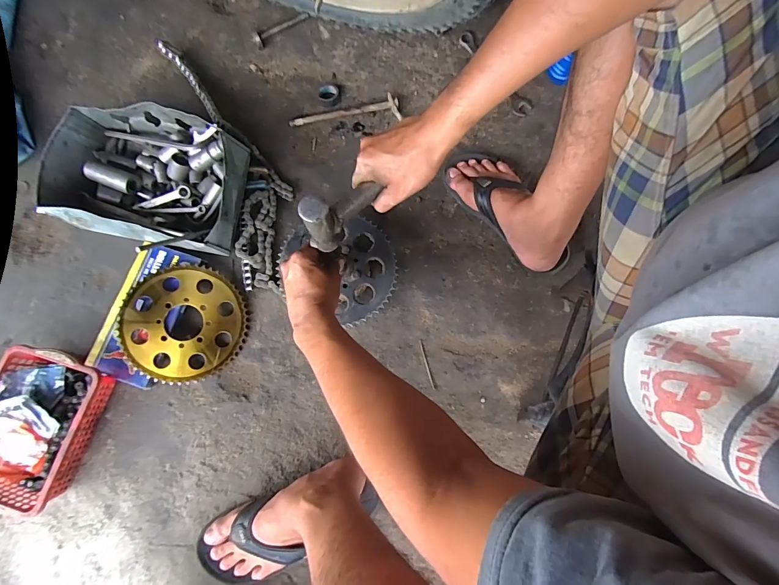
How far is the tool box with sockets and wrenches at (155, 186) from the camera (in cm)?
67.4
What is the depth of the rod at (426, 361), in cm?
66.4
